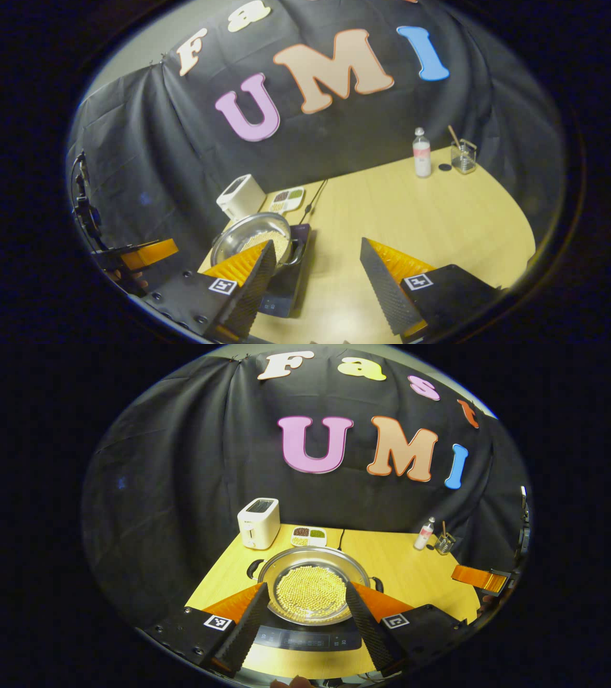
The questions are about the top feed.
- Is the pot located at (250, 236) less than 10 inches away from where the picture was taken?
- No.
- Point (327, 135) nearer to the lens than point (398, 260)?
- No.
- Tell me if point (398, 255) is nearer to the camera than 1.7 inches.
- No.
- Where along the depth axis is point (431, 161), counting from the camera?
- 21.2 inches.
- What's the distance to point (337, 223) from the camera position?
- 19.4 inches.
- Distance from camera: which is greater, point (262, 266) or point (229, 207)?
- Point (229, 207).
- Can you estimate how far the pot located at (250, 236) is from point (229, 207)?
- 9.1 inches.
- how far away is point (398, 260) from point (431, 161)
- 25.6 inches.
